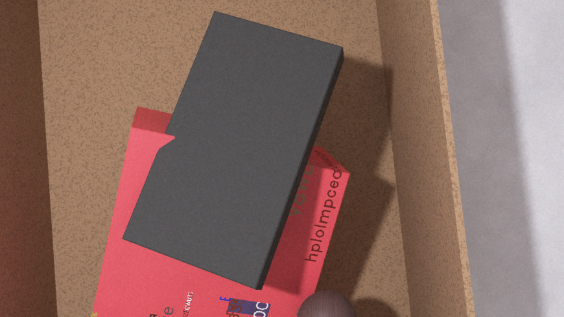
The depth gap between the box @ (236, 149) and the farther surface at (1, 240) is 6.1 cm.
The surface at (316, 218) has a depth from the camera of 38.1 cm.
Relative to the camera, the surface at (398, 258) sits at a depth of 48.5 cm.
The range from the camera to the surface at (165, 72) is 50.0 cm.
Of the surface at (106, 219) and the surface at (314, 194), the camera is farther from the surface at (106, 219).
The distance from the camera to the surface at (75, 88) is 50.1 cm.
